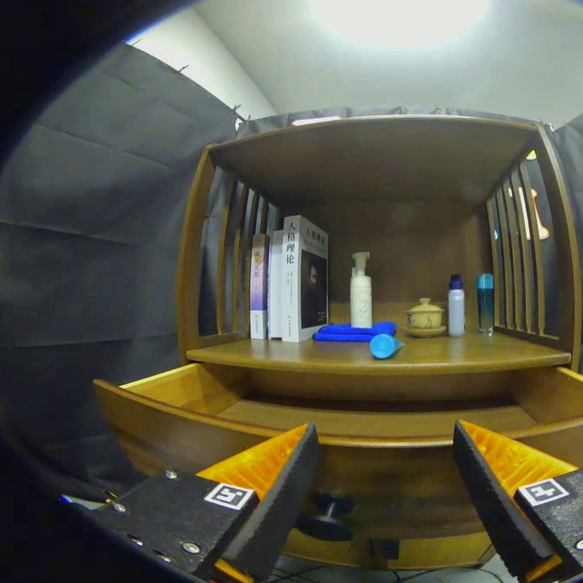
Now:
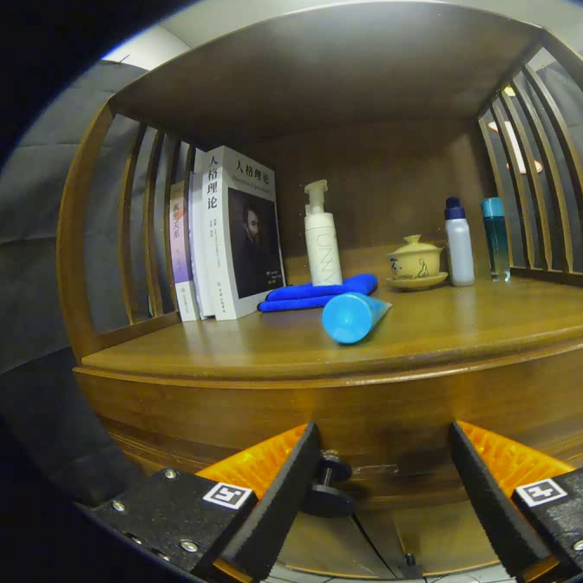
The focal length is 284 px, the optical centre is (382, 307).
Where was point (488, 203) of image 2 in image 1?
[481, 278]
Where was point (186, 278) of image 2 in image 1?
[260, 307]
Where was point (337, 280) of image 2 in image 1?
[369, 324]
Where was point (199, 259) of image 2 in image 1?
[275, 297]
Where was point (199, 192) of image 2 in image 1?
[279, 247]
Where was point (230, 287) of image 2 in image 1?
[297, 320]
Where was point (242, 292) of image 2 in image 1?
[304, 325]
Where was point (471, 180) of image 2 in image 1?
[475, 253]
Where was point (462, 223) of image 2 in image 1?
[460, 293]
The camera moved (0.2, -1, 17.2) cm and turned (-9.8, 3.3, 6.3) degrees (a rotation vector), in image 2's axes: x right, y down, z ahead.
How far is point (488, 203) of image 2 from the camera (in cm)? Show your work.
Same point in image 1: (481, 278)
Lens distortion: too large to triangulate
Depth by eye ≈ 37.2 cm
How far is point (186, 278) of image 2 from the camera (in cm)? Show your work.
Same point in image 1: (260, 307)
Lens distortion: too large to triangulate
Depth by eye ≈ 32.5 cm
